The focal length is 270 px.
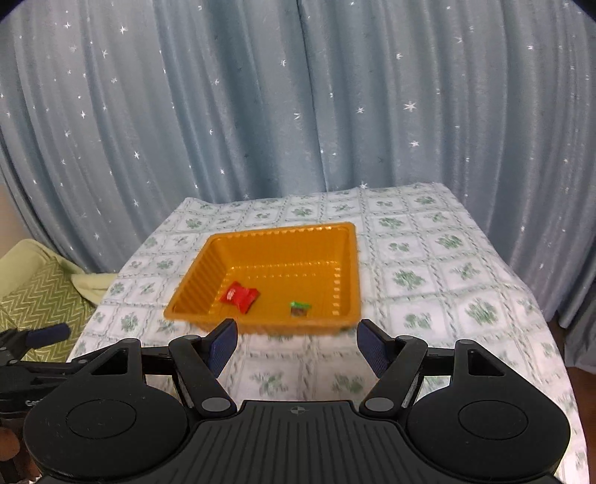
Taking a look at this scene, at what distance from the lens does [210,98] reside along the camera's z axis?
0.65m

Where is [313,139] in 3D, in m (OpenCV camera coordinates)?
(0.043, -0.305, 0.676)

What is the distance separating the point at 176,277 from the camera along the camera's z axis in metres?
0.54

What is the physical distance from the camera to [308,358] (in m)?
0.35

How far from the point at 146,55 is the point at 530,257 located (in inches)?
61.61

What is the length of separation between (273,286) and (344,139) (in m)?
0.46

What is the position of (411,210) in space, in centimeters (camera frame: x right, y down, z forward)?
(25.7, -10.4, 58.5)

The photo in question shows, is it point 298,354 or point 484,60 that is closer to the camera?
point 298,354

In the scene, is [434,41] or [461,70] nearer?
[434,41]

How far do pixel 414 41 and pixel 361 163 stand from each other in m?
0.39

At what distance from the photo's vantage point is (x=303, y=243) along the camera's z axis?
0.49m

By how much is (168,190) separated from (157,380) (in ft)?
2.22

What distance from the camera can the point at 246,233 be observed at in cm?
50.5

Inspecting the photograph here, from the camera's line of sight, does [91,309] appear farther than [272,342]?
Yes

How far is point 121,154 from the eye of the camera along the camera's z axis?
2.450ft

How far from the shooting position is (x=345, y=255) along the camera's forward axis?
17.41 inches

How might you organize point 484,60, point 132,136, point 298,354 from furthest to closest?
point 132,136
point 484,60
point 298,354

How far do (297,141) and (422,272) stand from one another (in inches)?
17.88

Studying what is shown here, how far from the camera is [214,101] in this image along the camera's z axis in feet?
2.15

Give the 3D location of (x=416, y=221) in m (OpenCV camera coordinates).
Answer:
(0.253, -0.075, 0.550)

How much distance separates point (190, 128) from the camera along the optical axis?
2.319ft

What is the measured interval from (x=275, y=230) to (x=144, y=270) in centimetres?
33.8

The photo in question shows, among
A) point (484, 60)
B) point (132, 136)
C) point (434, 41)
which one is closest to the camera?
point (434, 41)
